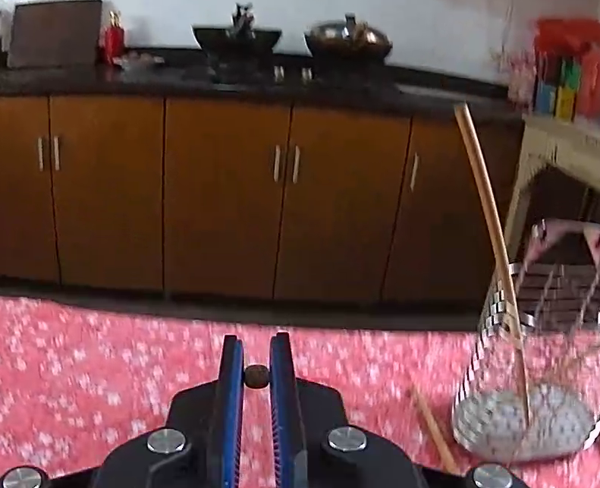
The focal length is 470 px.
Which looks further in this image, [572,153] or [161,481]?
[572,153]

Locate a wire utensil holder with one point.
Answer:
(551, 368)

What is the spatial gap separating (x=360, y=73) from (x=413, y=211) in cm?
52.7

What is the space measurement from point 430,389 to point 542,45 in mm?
1964

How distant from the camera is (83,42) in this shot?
5.321 ft

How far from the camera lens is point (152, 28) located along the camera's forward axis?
1.699 m

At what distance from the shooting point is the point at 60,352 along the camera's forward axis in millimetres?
363

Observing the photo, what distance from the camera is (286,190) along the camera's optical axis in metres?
1.450

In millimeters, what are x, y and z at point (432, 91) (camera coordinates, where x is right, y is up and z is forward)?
(577, 645, 1882)

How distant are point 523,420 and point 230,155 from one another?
3.916ft

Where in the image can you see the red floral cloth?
(31, 421)

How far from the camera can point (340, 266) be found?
1.585 m

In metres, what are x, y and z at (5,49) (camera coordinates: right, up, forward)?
(-1.250, 0.838, 1.600)

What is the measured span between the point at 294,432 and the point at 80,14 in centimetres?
199.8

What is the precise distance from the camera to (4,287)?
1482mm

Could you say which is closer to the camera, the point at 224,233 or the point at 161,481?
the point at 161,481

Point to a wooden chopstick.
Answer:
[257, 378]

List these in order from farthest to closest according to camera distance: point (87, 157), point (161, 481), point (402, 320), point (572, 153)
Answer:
point (402, 320) → point (87, 157) → point (572, 153) → point (161, 481)

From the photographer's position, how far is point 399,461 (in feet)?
0.232

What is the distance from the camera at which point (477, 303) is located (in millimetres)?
1714
